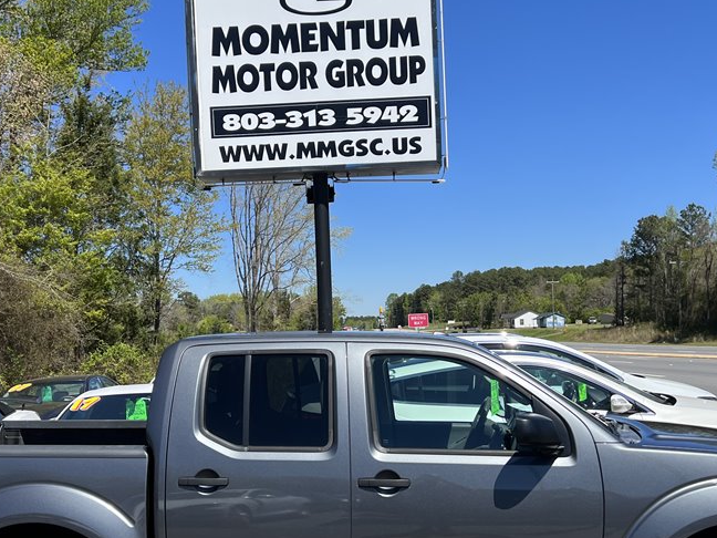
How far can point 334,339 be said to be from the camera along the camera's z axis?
13.3 feet

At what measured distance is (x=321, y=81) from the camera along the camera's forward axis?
866cm

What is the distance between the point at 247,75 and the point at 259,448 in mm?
5876

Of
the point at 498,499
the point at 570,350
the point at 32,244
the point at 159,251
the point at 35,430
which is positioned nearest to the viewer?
the point at 498,499

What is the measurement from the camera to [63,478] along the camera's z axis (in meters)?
3.73

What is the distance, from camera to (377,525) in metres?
3.60

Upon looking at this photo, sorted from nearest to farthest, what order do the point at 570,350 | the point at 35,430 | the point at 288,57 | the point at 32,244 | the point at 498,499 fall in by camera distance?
the point at 498,499 < the point at 35,430 < the point at 288,57 < the point at 570,350 < the point at 32,244

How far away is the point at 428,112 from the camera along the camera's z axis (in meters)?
8.78

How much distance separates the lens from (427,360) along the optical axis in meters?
4.05

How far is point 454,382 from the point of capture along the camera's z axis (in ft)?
15.3

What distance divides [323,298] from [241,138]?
6.72 ft

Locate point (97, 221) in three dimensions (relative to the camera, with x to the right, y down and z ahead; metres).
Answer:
(-10.95, -1.95, 32.26)

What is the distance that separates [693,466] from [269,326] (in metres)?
38.0

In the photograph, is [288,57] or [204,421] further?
[288,57]

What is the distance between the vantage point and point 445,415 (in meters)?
4.92

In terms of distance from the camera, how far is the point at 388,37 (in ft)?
28.6

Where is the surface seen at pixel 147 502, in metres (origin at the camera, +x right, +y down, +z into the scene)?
(-1.05, 1.16, 3.72)

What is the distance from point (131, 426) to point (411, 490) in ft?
6.83

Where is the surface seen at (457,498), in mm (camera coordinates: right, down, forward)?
(474, 1100, 3596)

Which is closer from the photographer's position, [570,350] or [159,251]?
[570,350]

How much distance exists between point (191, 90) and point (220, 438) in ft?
18.9

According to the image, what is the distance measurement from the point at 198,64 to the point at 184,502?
20.1ft

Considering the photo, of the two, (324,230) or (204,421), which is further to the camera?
(324,230)
